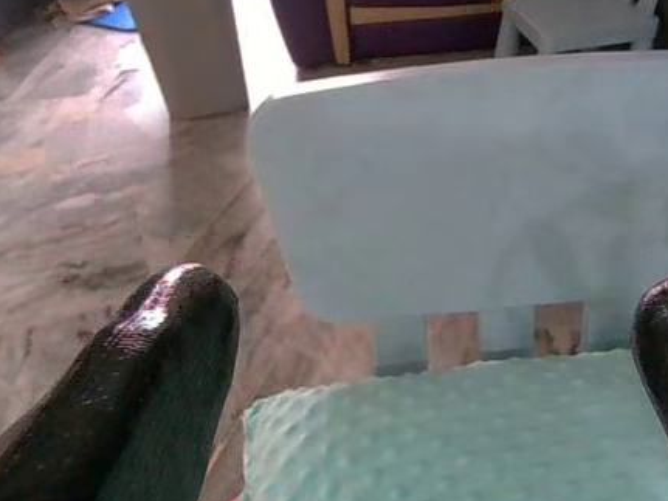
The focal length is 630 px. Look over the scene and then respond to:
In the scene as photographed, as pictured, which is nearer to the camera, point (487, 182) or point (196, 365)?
point (196, 365)

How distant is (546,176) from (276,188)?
0.198 m

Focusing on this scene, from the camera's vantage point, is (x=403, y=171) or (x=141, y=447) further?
(x=403, y=171)

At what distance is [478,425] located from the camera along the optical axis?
43.3 centimetres

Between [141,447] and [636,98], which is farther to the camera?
[636,98]

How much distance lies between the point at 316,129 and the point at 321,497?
0.811 feet

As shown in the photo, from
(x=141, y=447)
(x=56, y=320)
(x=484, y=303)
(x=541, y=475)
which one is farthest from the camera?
(x=56, y=320)

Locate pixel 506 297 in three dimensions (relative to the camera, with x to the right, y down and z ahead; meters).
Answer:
(0.141, 0.038, 0.507)

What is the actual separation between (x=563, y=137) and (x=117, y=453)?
1.411 feet

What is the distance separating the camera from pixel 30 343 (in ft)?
4.149

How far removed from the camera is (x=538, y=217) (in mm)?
470

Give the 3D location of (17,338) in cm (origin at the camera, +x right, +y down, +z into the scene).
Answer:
(-60.6, 17.1, 127.7)

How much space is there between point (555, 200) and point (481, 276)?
0.084 m

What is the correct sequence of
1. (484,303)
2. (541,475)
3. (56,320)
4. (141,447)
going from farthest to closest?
1. (56,320)
2. (484,303)
3. (541,475)
4. (141,447)

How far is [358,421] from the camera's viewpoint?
1.490ft

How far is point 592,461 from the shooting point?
1.308ft

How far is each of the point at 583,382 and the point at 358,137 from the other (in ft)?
0.806

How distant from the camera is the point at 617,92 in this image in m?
0.425

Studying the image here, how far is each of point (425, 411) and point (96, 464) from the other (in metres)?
0.409

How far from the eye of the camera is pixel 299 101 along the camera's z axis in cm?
44.6

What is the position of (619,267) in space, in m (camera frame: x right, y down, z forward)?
(0.231, 0.014, 0.491)

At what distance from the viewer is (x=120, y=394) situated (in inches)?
2.75

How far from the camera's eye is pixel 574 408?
1.430 feet
